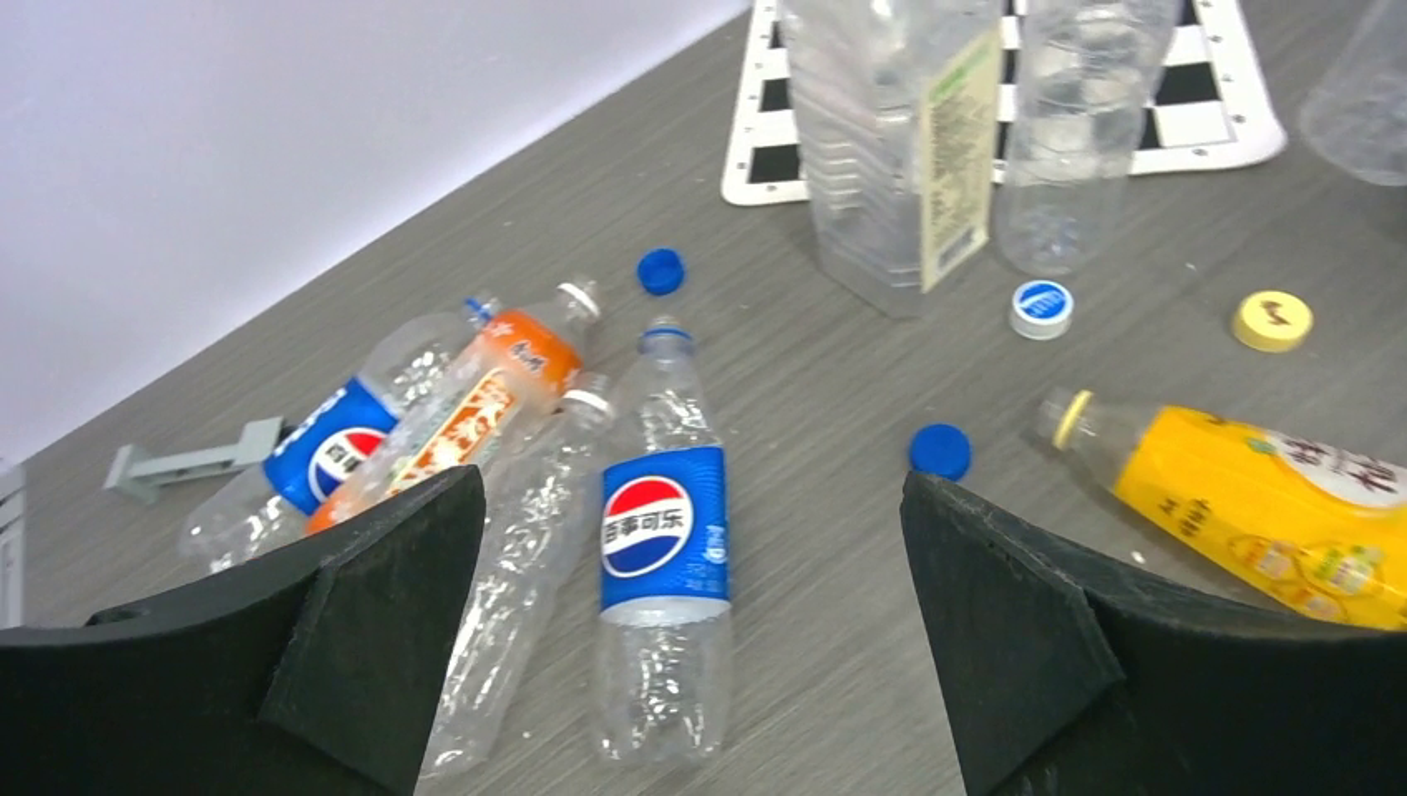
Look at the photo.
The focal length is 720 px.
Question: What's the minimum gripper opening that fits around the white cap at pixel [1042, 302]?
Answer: 31 mm

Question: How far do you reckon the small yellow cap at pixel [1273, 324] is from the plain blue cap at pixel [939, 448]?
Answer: 175 mm

